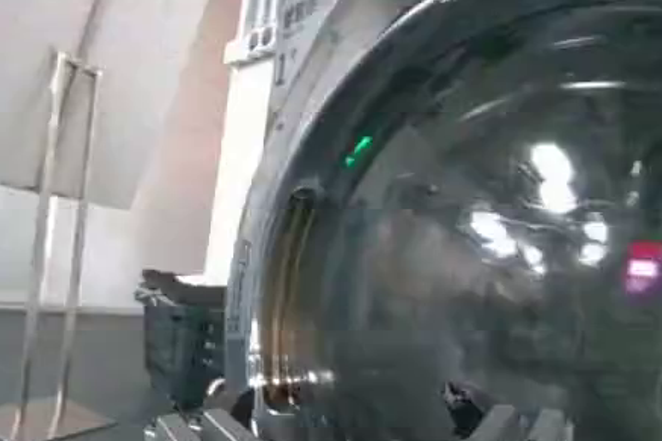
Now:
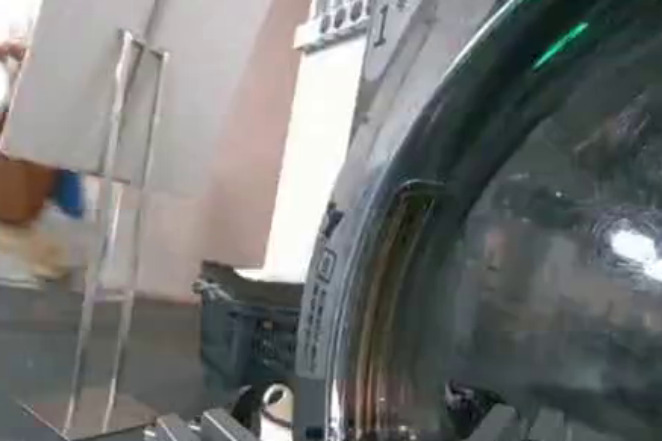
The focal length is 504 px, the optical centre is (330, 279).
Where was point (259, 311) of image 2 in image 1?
[202, 314]
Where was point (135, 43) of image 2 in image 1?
[69, 63]
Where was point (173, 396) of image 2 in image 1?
[121, 403]
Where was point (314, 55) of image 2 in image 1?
[244, 70]
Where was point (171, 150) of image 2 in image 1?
[108, 164]
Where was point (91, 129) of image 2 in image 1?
[28, 146]
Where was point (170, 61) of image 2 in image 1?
[103, 79]
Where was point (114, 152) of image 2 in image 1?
[51, 167]
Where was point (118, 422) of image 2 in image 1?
[66, 428]
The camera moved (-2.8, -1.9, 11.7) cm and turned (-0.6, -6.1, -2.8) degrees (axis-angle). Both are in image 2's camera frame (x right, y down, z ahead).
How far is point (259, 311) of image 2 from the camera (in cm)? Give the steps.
Match in image 1: (202, 314)
Lens distortion: small
Corrected for the turn = (202, 314) rotated by (0.6, 6.1, 2.8) degrees = (256, 303)
Shift in y = 303 - 311 = -8 px, too small to triangulate
Depth ≈ 146.0 cm
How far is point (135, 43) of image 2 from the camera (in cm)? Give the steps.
Match in image 1: (69, 63)
Lens distortion: small
Corrected for the turn = (69, 63) rotated by (0.6, 6.1, 2.8) degrees = (143, 56)
Shift in y = 56 - 43 = 13 px
Pixels from centre = 56 - 279 = -223 px
Depth = (focal length · move down - pixels from centre · move ahead) / shift = (504 · (-1.9) - (-223) · 11.7) / 13 = (-957.6 - (-2609.1)) / 13 = 1651.5 / 13 = 127.0 cm
